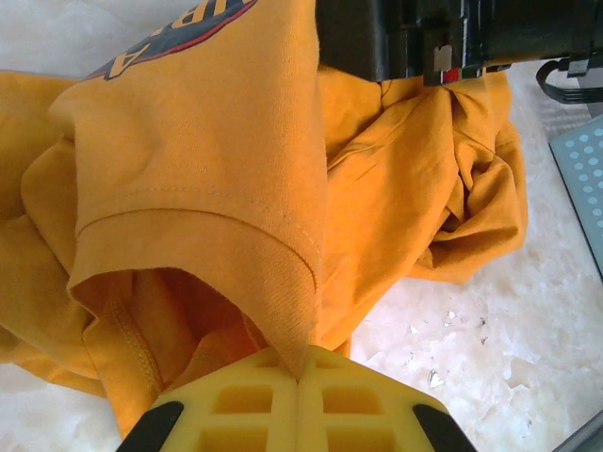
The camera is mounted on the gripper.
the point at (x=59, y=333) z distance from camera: 16.2 cm
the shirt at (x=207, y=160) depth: 9.4 cm
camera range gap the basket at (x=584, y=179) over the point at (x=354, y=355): 18.4 cm
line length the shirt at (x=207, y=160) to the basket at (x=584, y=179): 51.3 cm
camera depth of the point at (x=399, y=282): 29.7 cm
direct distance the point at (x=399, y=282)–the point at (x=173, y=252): 24.2 cm
